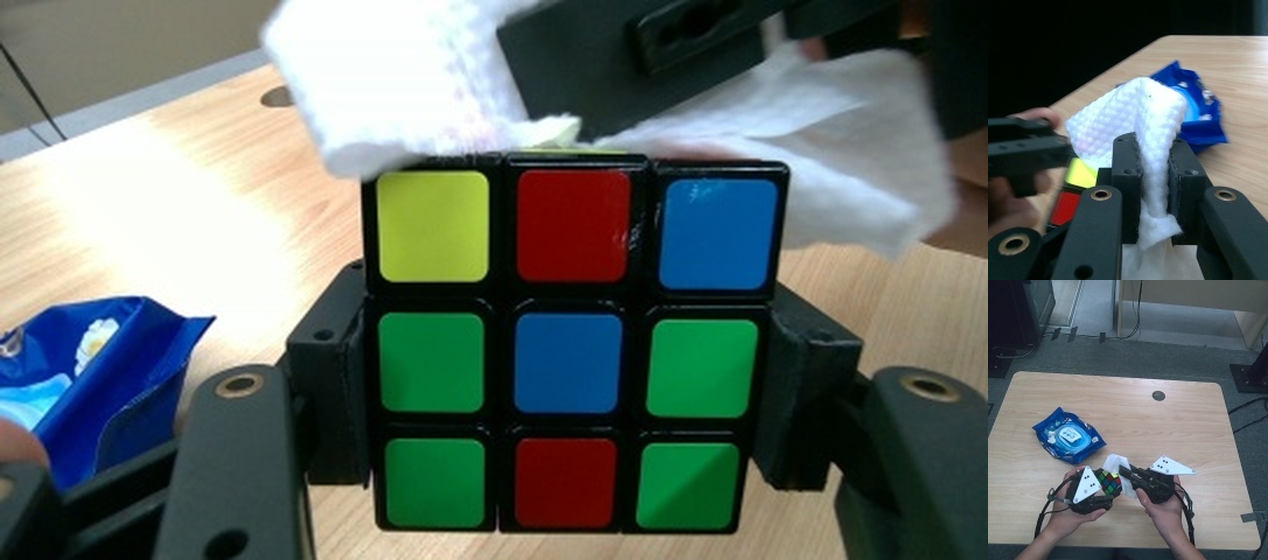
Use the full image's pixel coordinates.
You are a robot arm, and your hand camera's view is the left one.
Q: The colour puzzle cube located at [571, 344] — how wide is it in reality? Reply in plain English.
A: Somewhere near 61 mm.
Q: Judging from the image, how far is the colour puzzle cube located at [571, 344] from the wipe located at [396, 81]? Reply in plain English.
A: Somewhere around 54 mm.
